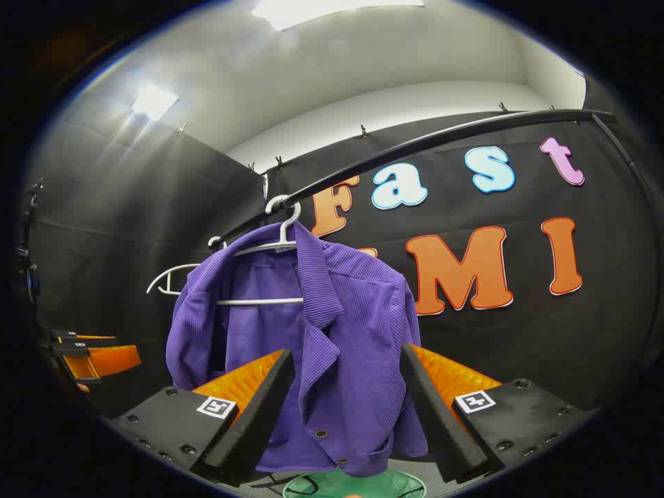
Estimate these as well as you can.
ok so the surface at [382, 131] and the jacket at [346, 325], which one is further away from the camera in this shot
Tell me briefly.
=> The surface at [382, 131] lies farther out.
Distance from the jacket at [346, 325] to the surface at [326, 97]? Tell me briefly.
=> 223.9 centimetres or so.
i need the depth for the surface at [258, 187]
Tell me briefly.
=> Its depth is about 111.2 centimetres.
Which is nearest the camera out of the surface at [452, 146] and the surface at [326, 97]? Tell me briefly.
=> The surface at [452, 146].
Tell me the distance from the camera to the surface at [458, 164]. Tell me briefly.
=> Estimated at 80.5 centimetres.
